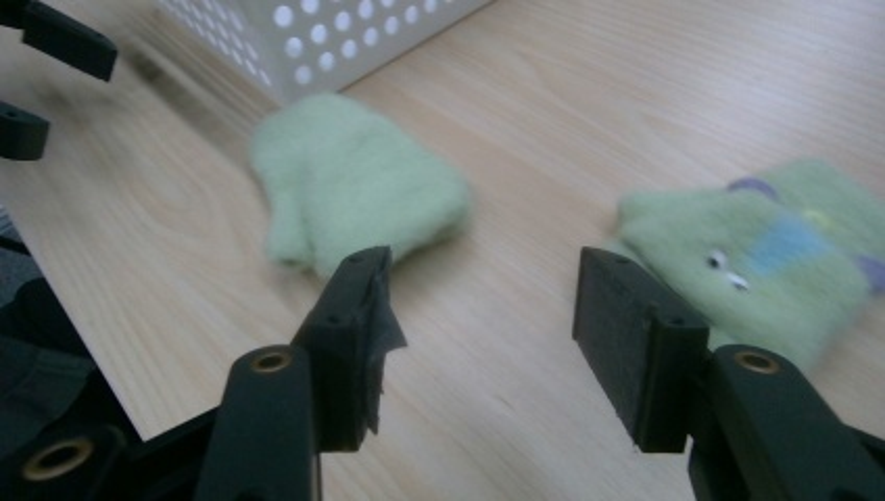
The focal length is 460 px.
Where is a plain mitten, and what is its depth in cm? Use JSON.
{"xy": [355, 188], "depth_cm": 18.5}
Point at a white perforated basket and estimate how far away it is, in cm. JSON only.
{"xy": [314, 36], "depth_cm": 22.2}
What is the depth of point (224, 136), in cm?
24.4
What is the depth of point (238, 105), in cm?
25.9
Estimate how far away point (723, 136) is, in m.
0.218
